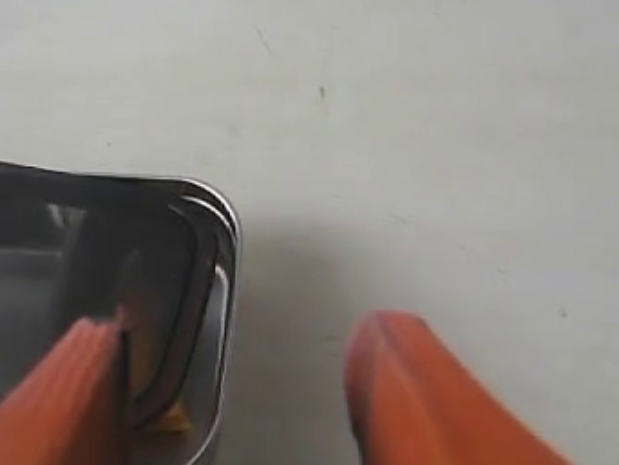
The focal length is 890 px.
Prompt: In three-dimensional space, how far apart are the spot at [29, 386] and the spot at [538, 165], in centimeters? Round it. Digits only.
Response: 44

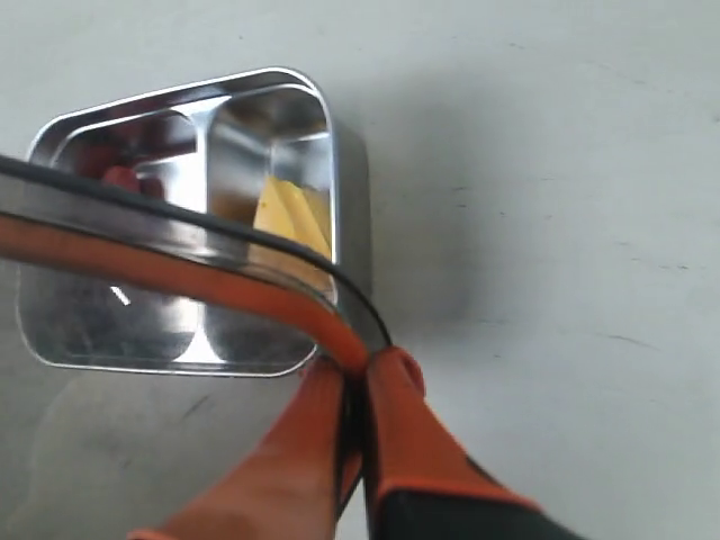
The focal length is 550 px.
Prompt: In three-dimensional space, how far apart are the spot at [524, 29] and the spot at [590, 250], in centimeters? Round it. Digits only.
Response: 12

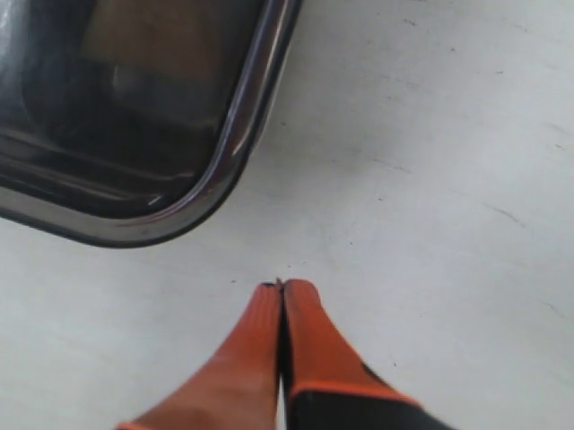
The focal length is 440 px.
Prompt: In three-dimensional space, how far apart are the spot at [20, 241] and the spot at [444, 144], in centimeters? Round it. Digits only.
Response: 21

